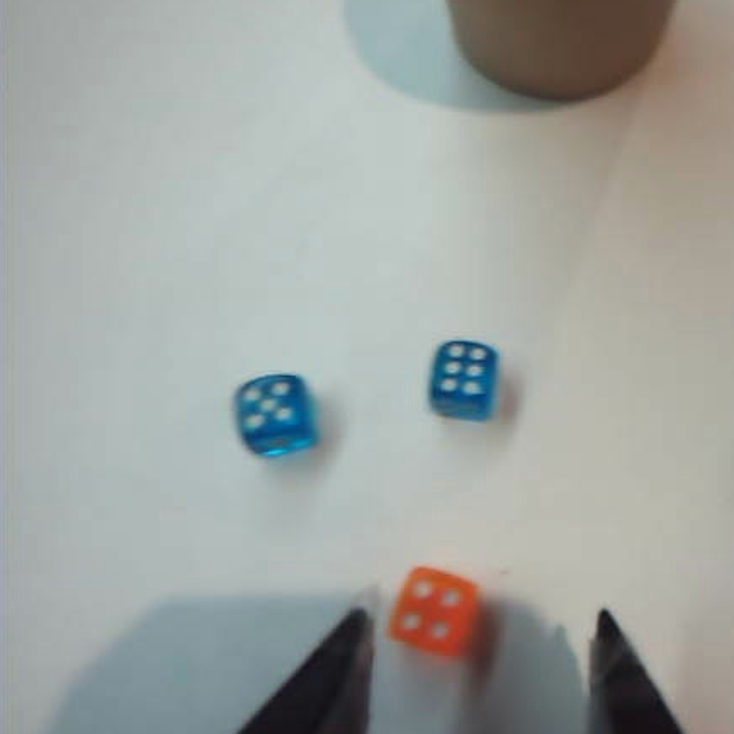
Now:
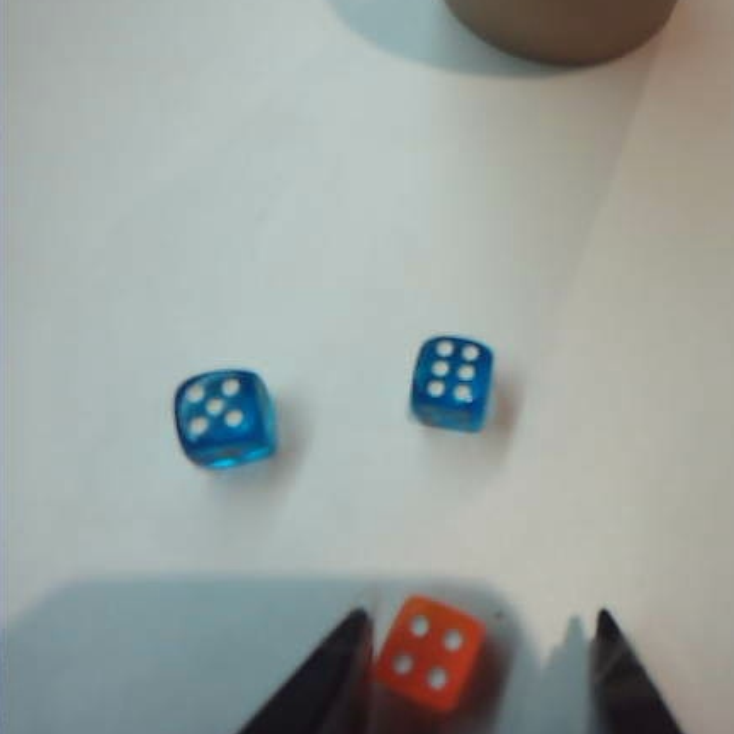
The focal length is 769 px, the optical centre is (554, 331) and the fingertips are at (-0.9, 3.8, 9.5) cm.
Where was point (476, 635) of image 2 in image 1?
[472, 593]
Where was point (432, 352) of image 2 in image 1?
[445, 354]
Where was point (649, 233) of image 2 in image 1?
[636, 247]
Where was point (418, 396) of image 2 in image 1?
[434, 391]
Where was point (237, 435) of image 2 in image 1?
[286, 428]
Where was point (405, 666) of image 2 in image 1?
[411, 623]
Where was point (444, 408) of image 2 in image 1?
[456, 401]
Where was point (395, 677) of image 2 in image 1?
[402, 632]
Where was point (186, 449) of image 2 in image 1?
[244, 440]
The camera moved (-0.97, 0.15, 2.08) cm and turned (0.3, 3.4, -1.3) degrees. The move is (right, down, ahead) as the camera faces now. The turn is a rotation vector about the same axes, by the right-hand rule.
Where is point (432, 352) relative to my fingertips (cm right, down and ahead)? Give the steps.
Same point in image 1: (445, 354)
Lens distortion: small
Without the rotation = (445, 354) rotated by (-0.3, -3.4, 1.3) degrees = (397, 355)
Parallax in x = 397 - 432 = -35 px
Pixels from centre = 397 - 554 = -157 px
Depth = (focal length * move right - pixels from centre * move ahead) / parallax = (769 * (-0.97) - (-157) * 2.08) / (-35) = (-745.93 - (-326.56)) / (-35) = -419.37 / (-35) = 12.0 cm
Right of the camera = (x - centre x) * depth / focal length = (432 - 554) * 12.0 / 769 = -1.9 cm
Down from the camera = (y - centre y) * depth / focal length = (352 - 331) * 12.0 / 769 = 0.3 cm
Offset = (right, down, depth) - fingertips = (-1.9, 0.3, 12.0) - (-0.9, 3.8, 9.5) = (-1.0, -3.5, 2.5) cm
If I closed now, would that point be between the fingertips? no
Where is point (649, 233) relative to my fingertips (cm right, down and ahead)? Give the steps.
Same point in image 1: (636, 247)
Lens distortion: small
Without the rotation = (636, 247) rotated by (-0.3, -3.4, 1.3) degrees = (592, 253)
Parallax in x = 592 - 649 = -57 px
Pixels from centre = 592 - 554 = 38 px
Depth = (focal length * move right - pixels from centre * move ahead) / parallax = (769 * (-0.97) - 38 * 2.08) / (-57) = (-745.93 - 79.04) / (-57) = -824.97 / (-57) = 14.5 cm
Right of the camera = (x - centre x) * depth / focal length = (649 - 554) * 14.5 / 769 = 1.8 cm
Down from the camera = (y - centre y) * depth / focal length = (233 - 331) * 14.5 / 769 = -1.8 cm
Offset = (right, down, depth) - fingertips = (1.8, -1.8, 14.5) - (-0.9, 3.8, 9.5) = (2.7, -5.6, 5.0) cm
If I closed now, would that point be between the fingertips? no
